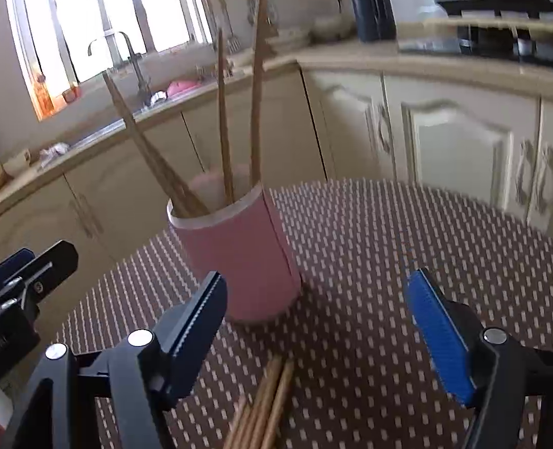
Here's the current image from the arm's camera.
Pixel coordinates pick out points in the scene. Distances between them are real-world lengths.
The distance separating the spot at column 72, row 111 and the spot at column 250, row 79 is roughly 92.8 centimetres.
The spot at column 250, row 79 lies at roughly 95.8 centimetres from the camera.
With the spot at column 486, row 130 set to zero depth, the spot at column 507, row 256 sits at -27.0 centimetres.
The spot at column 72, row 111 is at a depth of 120.4 centimetres.
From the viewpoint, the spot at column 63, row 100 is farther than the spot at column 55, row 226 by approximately 31.9 centimetres.
